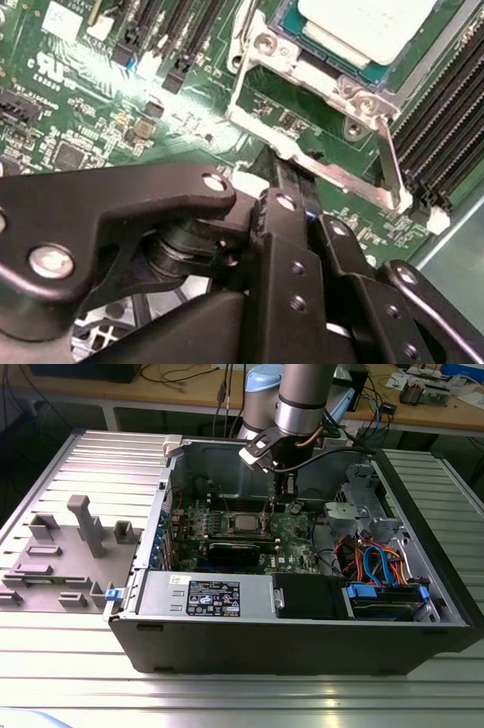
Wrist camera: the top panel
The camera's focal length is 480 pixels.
Question: Pixel [272, 26] nearer to the lens than pixel [158, 184]?
Answer: Nope

Question: Say which is nearer to the lens: pixel [392, 317] or pixel [290, 100].
Answer: pixel [392, 317]

Question: which of pixel [106, 316] and the silver locking lever at [390, 161] does the camera see from farther away
Answer: pixel [106, 316]

Question: How far is the cpu cover at [354, 96] from where the picture was taken? (Unit: cm) Digits only.
Answer: 19.2

Question: Camera-to-pixel [5, 67] range? (Unit: cm) Digits only.
Answer: 19.6

Question: How much distance separates the camera from pixel [314, 131]? (Unit: cm) Digits only.
Answer: 20.4

Question: In the actual world, the cpu cover at [354, 96] is how far from pixel [272, 26]? (Unit: cm) Digits only.
Answer: 4.2

